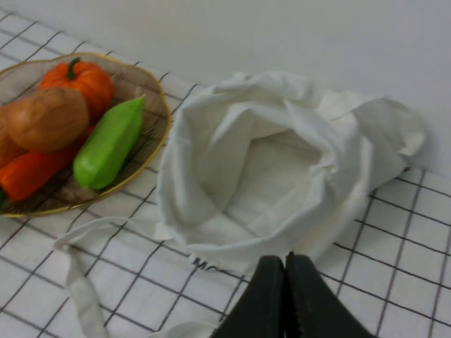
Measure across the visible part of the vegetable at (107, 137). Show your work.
True size: about 4.3 cm
Edges: (94, 129), (128, 152)
Size in pixels = sqrt((128 - 94)^2 + (152 - 129)^2) = 41 px
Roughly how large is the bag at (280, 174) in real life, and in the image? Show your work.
True size: about 20.7 cm
Edges: (172, 127), (363, 211)
Size in pixels = sqrt((363 - 172)^2 + (211 - 127)^2) = 209 px
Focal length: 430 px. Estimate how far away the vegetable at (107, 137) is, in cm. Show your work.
Depth = focal length * true size / size in pixels = 430 * 4.3 / 41 = 45.1 cm
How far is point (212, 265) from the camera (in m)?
0.430
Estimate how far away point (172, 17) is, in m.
0.502
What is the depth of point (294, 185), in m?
0.490
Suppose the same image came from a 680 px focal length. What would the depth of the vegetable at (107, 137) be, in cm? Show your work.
Depth = focal length * true size / size in pixels = 680 * 4.3 / 41 = 71.3 cm
